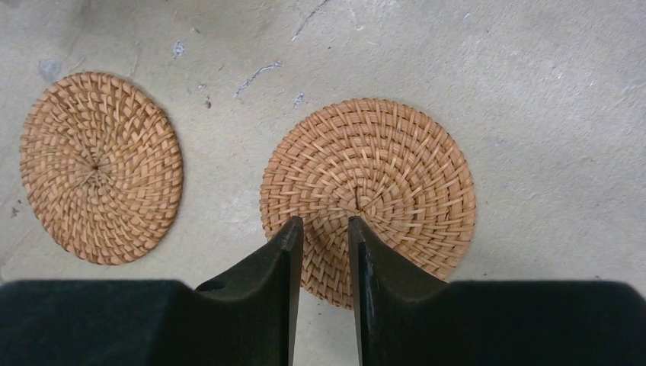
depth at the spot at 553,111 (centimeters) = 13.6
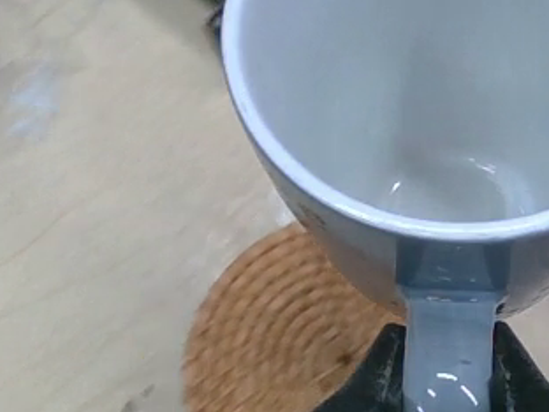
depth at the spot at 161,381 (centimeters) = 27.8
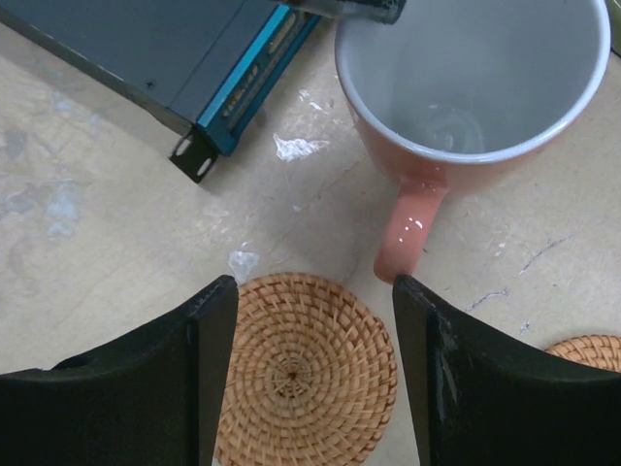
depth at the spot at 498,217 (centimeters) = 22.4
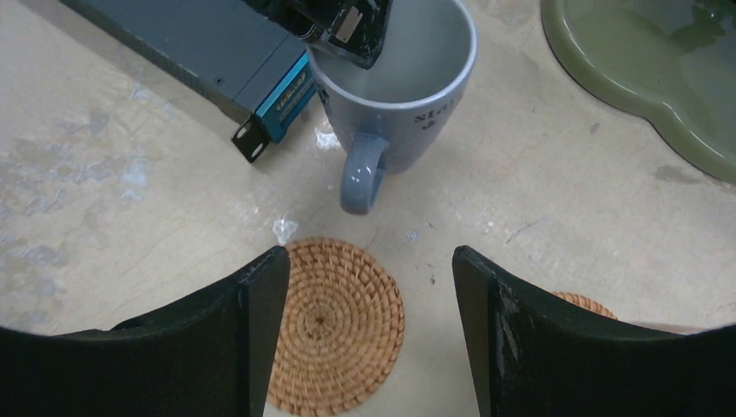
depth at the spot at 32,166 (centimeters) = 25.3
